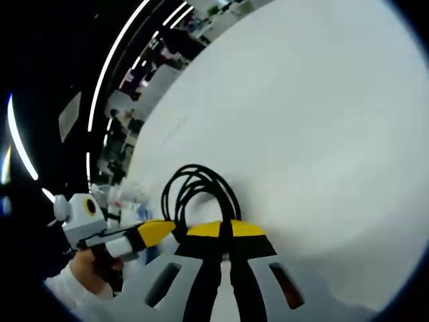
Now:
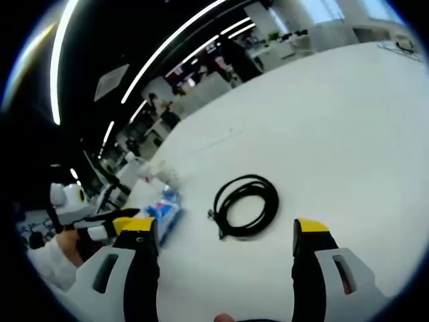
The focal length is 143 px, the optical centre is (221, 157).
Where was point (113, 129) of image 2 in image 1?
[92, 159]
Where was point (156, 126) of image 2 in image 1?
[128, 139]
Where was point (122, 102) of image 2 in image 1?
[89, 131]
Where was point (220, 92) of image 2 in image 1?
[171, 82]
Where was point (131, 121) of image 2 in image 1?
[104, 145]
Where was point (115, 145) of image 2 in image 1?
[100, 173]
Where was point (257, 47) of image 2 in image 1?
[201, 26]
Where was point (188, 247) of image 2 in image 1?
hidden
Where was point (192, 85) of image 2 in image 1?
[146, 86]
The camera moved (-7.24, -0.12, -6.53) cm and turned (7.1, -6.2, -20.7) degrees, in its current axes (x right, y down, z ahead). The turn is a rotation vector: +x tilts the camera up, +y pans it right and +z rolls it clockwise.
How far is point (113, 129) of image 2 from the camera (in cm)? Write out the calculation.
Same point in image 1: (92, 159)
Lens distortion: too large to triangulate
Depth ≈ 397.0 cm
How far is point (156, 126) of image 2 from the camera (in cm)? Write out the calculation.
Same point in image 1: (128, 139)
Lens distortion: too large to triangulate
Depth ≈ 413.6 cm
